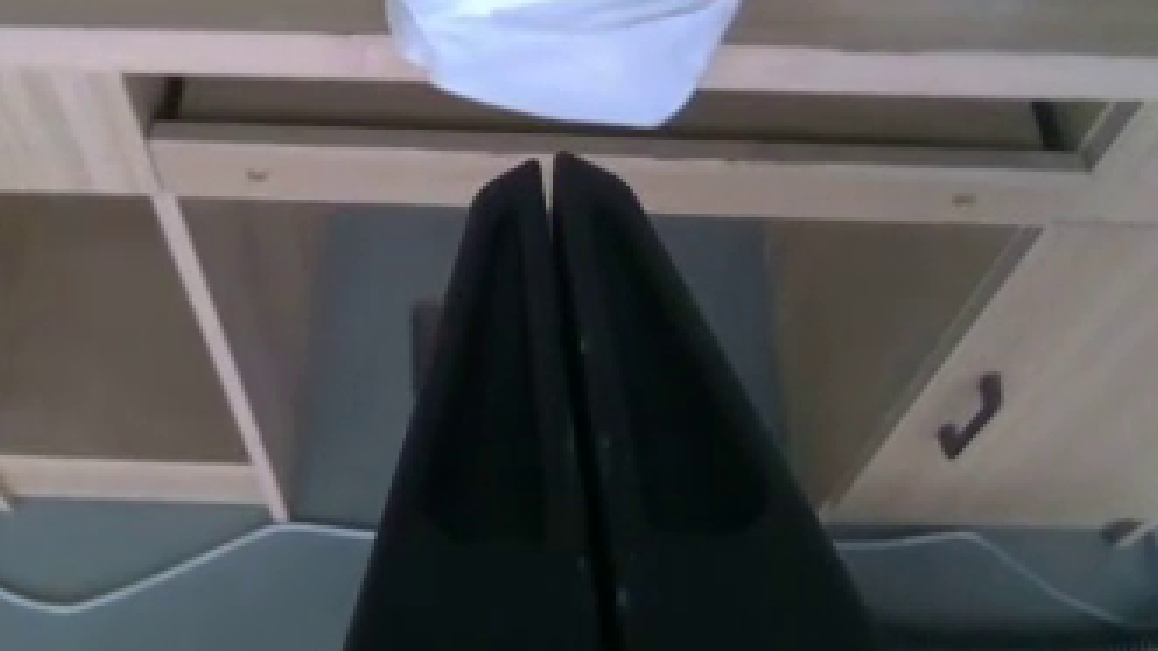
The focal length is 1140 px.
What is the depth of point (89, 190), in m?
0.66
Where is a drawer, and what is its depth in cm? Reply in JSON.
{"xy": [764, 155], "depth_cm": 60.9}
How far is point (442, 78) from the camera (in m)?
0.49
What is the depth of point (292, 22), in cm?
53.4
